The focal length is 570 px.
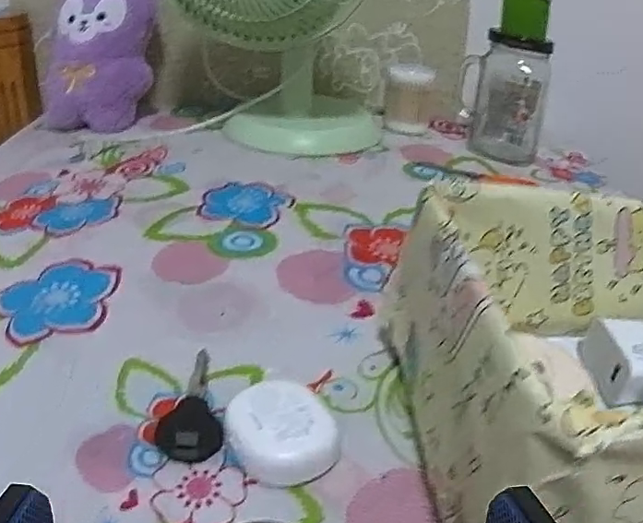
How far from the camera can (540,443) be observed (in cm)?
14.0

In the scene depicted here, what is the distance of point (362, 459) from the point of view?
24.2 cm

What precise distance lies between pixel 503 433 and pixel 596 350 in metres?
0.163

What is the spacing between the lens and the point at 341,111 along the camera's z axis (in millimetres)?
630

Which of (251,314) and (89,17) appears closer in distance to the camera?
(251,314)

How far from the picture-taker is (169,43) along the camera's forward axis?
66.9 centimetres

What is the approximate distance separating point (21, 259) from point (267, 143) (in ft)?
0.915

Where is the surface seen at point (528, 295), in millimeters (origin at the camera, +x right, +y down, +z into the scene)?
(111, 16, 292)

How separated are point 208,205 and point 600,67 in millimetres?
555

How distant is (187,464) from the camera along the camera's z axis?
0.233m

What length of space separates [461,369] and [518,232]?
111 mm

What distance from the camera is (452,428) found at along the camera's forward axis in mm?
200

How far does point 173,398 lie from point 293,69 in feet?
1.364

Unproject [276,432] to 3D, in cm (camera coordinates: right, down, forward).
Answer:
(-1.8, 7.1, 22.8)

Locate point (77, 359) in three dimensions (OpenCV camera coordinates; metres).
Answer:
(-0.131, 0.051, 0.284)

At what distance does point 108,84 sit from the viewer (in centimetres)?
58.9

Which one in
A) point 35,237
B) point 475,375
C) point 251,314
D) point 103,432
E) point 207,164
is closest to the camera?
point 475,375

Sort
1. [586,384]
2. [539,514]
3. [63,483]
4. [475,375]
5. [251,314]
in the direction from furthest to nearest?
[251,314] > [586,384] > [63,483] > [475,375] > [539,514]

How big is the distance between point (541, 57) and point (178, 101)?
44.6 centimetres

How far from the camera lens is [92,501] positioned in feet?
0.687

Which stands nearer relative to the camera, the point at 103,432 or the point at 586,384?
the point at 103,432

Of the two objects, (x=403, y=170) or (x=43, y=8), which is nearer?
(x=403, y=170)

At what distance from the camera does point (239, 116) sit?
1.984 ft
